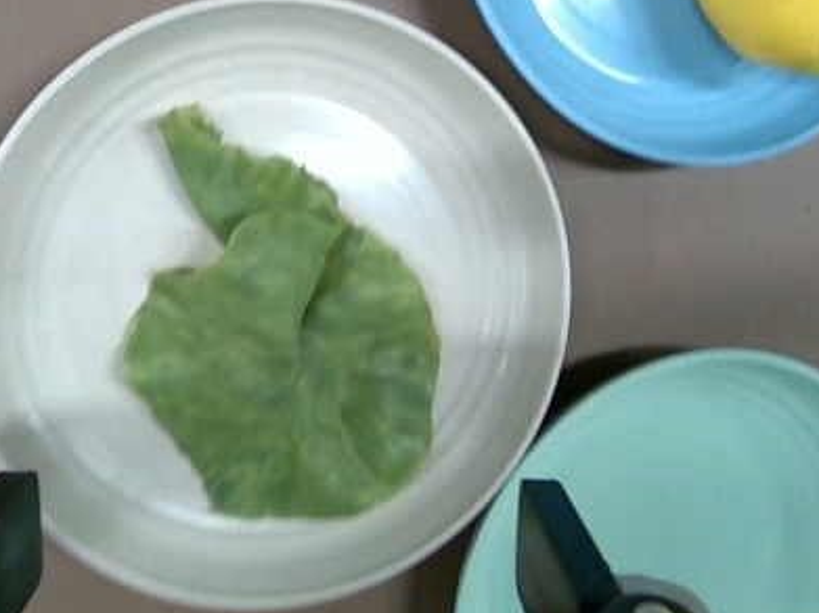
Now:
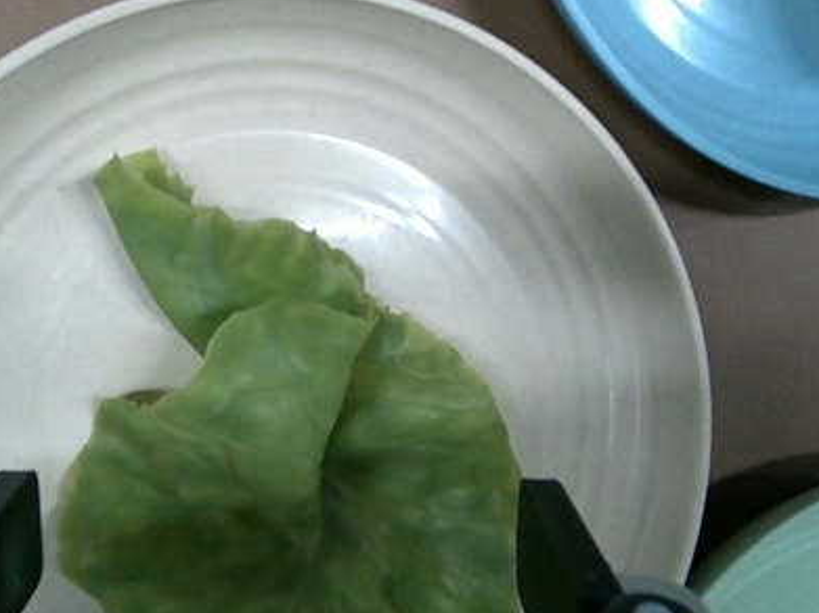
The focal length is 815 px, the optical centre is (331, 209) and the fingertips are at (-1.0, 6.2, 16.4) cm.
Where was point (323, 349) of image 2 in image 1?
[306, 244]
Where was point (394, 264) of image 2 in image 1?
[359, 190]
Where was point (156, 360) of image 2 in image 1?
[193, 247]
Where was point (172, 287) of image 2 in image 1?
[207, 198]
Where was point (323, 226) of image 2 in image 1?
[311, 162]
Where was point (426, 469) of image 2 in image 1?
[373, 332]
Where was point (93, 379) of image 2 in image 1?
[150, 258]
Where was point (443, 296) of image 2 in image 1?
[392, 214]
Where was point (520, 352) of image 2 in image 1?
[444, 258]
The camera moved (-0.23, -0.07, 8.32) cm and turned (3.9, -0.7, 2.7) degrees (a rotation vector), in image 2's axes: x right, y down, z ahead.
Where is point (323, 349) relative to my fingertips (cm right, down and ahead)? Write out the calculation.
In image 1: (306, 244)
Lens distortion: small
Corrected for the turn = (306, 244) rotated by (-3.9, 0.7, -2.7) degrees = (319, 301)
Disparity in y = 301 − 349 = -48 px
Pixels from centre = 301 − 209 = 92 px
Depth = (focal length × move down − pixels from centre × move ahead) / disparity = (815 × (-0.07) − 92 × 8.32) / (-48) = (-57.05 − 765.44) / (-48) = -822.49 / (-48) = 17.1 cm
Right of the camera = (x − centre x) × depth / focal length = (323 − 331) × 17.1 / 815 = -0.2 cm
Down from the camera = (y − centre y) × depth / focal length = (349 − 209) × 17.1 / 815 = 2.9 cm
From the fingertips = (right, down, depth) − fingertips = (-0.2, 2.9, 17.1) − (-1.0, 6.2, 16.4) = (0.8, -3.3, 0.7) cm
Would closing now pinch that exact spot? no
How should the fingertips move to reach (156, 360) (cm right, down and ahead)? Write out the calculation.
In image 1: (193, 247)
Lens distortion: small
Corrected for the turn = (193, 247) rotated by (-3.9, 0.7, -2.7) degrees = (206, 309)
Disparity in y = 309 − 360 = -51 px
Pixels from centre = 309 − 209 = 100 px
Depth = (focal length × move down − pixels from centre × move ahead) / disparity = (815 × (-0.07) − 100 × 8.32) / (-51) = (-57.05 − 832) / (-51) = -889.05 / (-51) = 17.4 cm
Right of the camera = (x − centre x) × depth / focal length = (156 − 331) × 17.4 / 815 = -3.7 cm
Down from the camera = (y − centre y) × depth / focal length = (360 − 209) × 17.4 / 815 = 3.2 cm
From the fingertips = (right, down, depth) − fingertips = (-3.7, 3.2, 17.4) − (-1.0, 6.2, 16.4) = (-2.7, -3.0, 1.0) cm
Would closing now pinch that exact spot? no
